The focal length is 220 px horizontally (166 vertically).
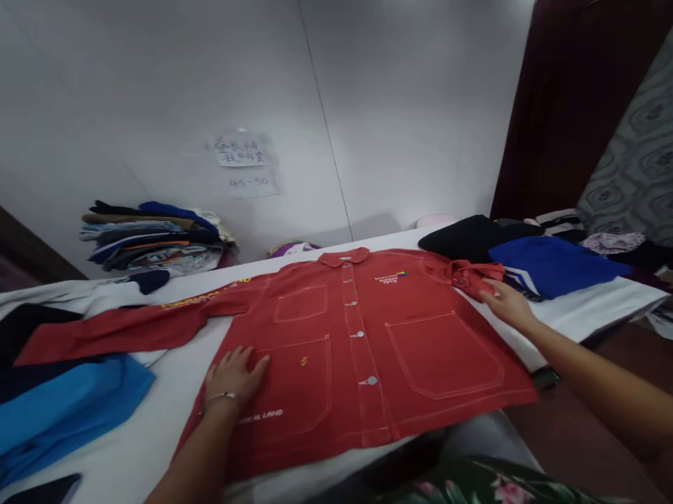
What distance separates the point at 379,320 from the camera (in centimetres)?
51.8

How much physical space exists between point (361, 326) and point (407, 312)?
12.3 centimetres

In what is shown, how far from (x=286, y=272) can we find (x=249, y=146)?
1002mm

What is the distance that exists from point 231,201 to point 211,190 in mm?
115

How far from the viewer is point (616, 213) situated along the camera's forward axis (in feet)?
4.443

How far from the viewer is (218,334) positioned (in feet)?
1.942

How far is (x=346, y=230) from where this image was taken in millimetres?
1717

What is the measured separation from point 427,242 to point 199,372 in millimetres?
831

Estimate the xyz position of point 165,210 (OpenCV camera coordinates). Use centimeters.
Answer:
(-85.6, -28.4, 129.1)

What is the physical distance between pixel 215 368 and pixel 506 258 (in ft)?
2.565

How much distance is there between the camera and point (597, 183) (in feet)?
4.450

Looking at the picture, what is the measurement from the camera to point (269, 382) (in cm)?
42.8

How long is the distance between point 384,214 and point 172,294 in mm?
1404

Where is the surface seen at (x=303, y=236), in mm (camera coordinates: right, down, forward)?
(-224, -152, 1672)

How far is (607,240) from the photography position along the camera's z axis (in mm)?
1357

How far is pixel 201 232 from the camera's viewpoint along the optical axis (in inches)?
47.69

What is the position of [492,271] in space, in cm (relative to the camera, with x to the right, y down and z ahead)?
(42.6, 7.2, 52.9)

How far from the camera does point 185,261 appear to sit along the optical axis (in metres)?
1.190
